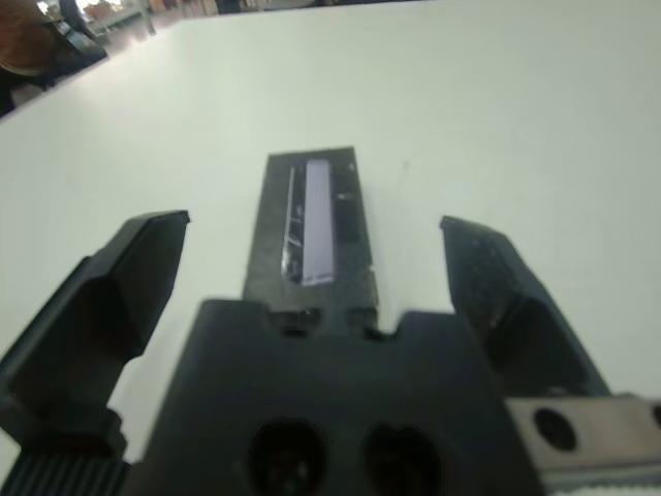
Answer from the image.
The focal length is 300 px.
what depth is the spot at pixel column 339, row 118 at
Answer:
The camera is 10.5 in from the spot at pixel column 339, row 118.
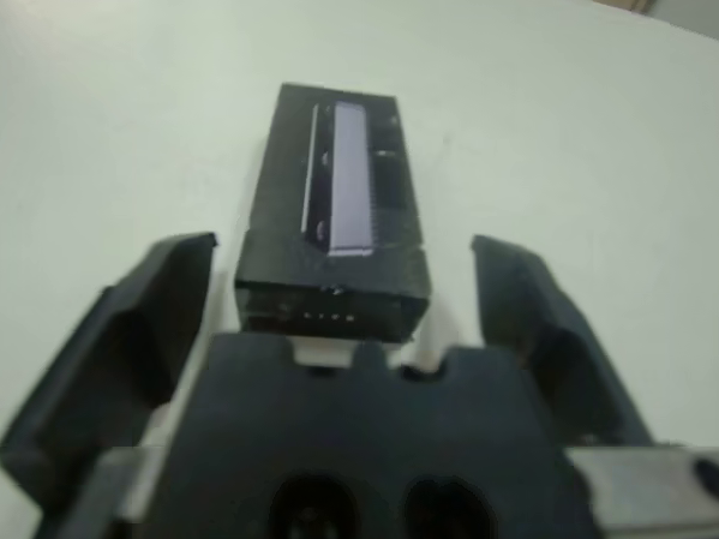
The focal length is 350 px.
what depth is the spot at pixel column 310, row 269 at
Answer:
The camera is 3.8 in from the spot at pixel column 310, row 269.
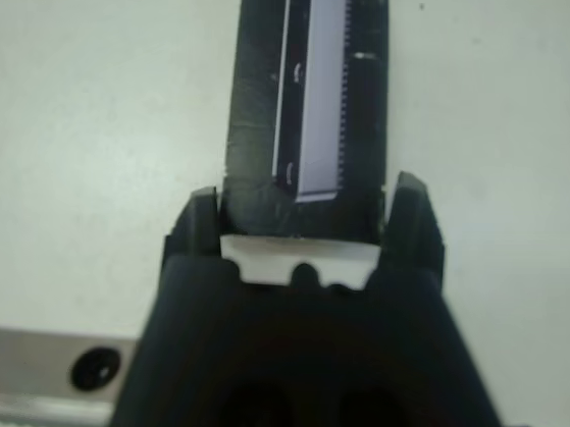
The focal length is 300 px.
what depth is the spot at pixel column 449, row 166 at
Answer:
The camera is 6.4 in from the spot at pixel column 449, row 166.
